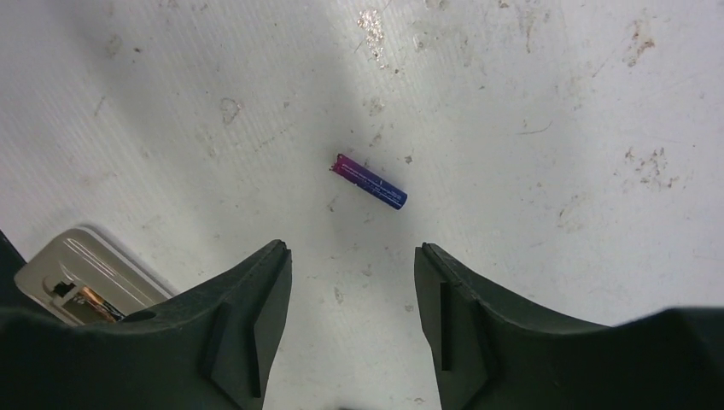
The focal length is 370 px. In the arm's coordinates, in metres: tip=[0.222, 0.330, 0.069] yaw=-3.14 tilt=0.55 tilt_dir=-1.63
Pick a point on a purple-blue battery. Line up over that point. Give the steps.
Purple-blue battery: at (345, 166)
Where the gripper would land: (349, 203)
Error right in the image: about -0.002 m
Error up in the image: about 0.022 m
Image right, in the arm's axes = (cos(yaw), sin(yaw)) = (cos(-3.14), sin(-3.14)) = (-1.000, -0.002)
Image up, in the arm's axes = (-sin(yaw), cos(yaw)) = (0.002, -1.000)
Move = error right * image right + error up * image up = -0.002 * (-1.000, -0.002) + 0.022 * (0.002, -1.000) = (0.002, -0.022) m
New position = tip + move = (0.222, 0.330) + (0.002, -0.022) = (0.224, 0.308) m
Distance to move = sqrt(0.002^2 + (-0.022)^2) = 0.022 m
Lined up to begin with (within 0.02 m)? 0.022 >= 0.02, so no
